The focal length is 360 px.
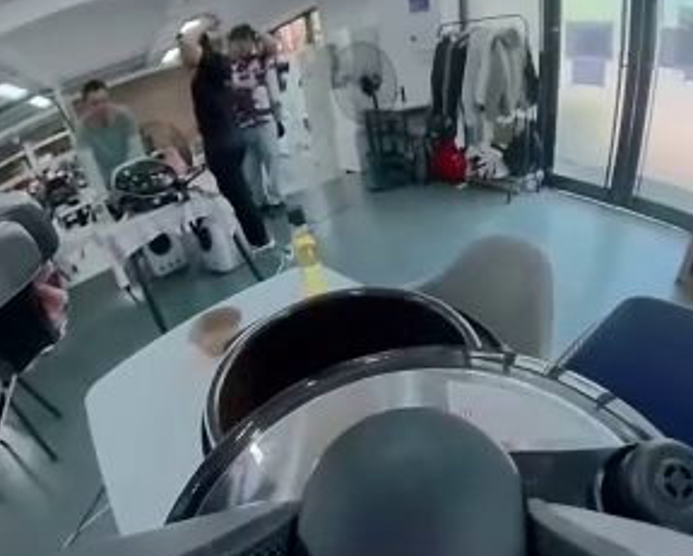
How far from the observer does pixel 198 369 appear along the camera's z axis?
759mm

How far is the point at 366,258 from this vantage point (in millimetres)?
2987

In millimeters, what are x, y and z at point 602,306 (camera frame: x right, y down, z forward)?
(1592, 146, 1915)

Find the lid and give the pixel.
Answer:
(301,432)

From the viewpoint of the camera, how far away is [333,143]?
564.8cm

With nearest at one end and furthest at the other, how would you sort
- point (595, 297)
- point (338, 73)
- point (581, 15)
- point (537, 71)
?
point (595, 297) < point (581, 15) < point (537, 71) < point (338, 73)

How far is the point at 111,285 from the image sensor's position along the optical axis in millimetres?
3631

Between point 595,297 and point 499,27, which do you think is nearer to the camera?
point 595,297

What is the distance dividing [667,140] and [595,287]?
1719 mm

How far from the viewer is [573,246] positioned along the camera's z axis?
100.35 inches

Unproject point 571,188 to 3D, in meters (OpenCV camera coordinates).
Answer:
(2.363, -1.024, 3.412)

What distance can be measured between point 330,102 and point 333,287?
517.8 centimetres

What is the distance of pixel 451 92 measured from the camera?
3.59 m

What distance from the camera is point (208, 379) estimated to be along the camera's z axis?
0.73 m

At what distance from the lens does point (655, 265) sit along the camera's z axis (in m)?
2.12

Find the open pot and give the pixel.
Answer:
[323, 335]

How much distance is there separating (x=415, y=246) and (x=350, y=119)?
2.88m

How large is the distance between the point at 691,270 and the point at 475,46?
269.7cm

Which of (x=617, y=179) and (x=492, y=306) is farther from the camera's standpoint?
(x=617, y=179)
